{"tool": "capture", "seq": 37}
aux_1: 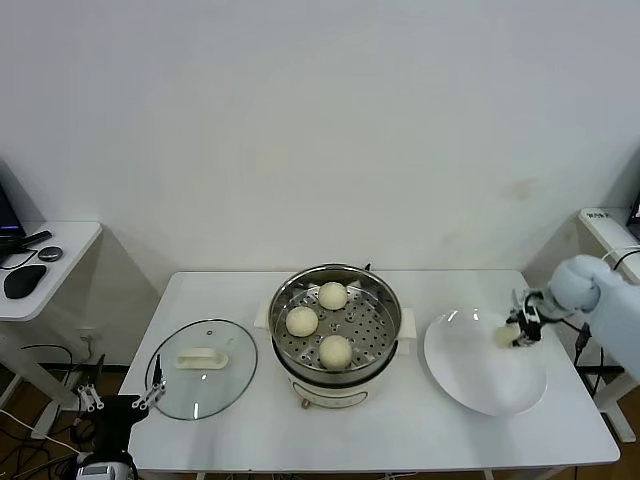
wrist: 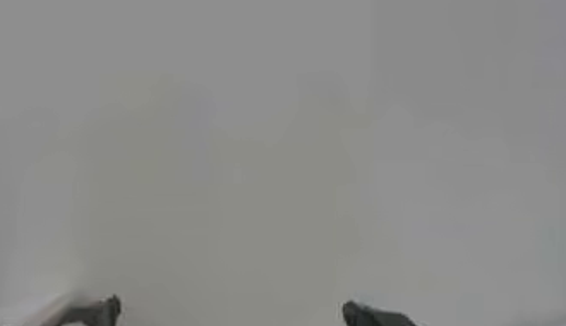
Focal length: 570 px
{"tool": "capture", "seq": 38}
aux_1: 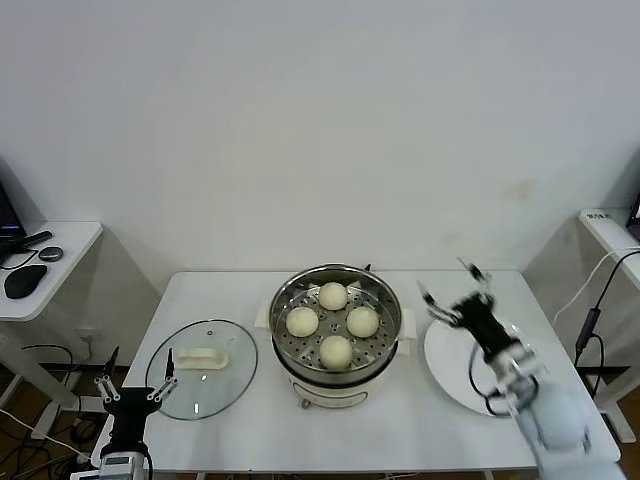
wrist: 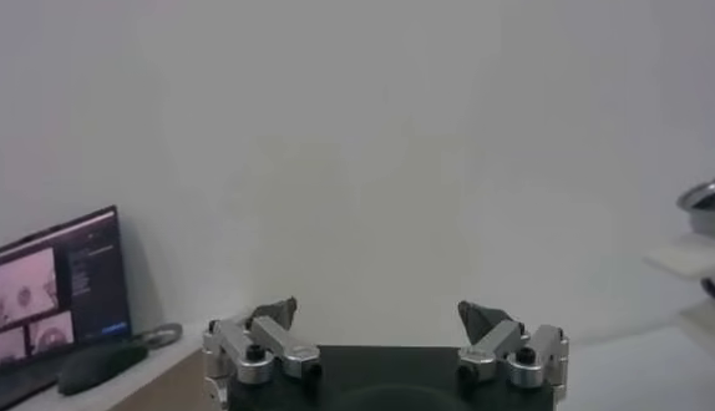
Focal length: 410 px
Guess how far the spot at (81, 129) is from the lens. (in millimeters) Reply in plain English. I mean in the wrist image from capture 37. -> Roughly 712 mm.
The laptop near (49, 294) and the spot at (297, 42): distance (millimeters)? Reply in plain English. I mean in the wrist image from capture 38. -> Straight line: 685 mm.
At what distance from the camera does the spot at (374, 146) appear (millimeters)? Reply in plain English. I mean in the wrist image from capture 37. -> The camera is 668 mm from the spot at (374, 146).
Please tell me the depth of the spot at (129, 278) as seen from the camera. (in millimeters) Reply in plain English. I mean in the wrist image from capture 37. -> Its depth is about 717 mm.
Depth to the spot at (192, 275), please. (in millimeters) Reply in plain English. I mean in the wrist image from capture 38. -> 764 mm or so.
